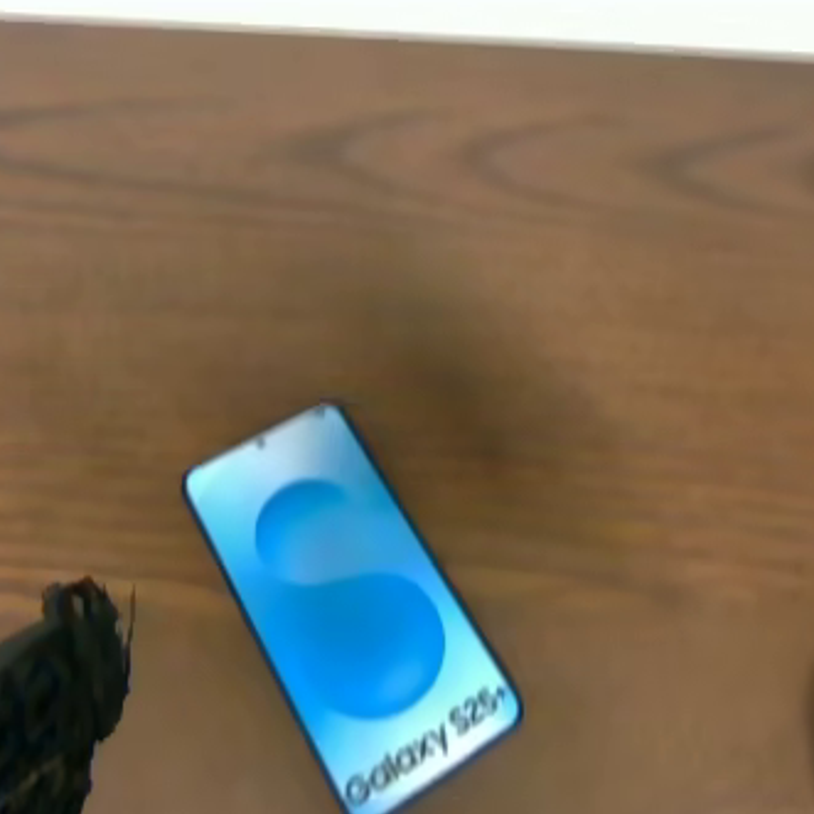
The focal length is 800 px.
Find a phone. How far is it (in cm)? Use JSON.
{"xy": [404, 697], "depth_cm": 30.1}
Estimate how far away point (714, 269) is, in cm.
42.6
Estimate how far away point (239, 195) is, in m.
0.418
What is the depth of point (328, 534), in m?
0.328
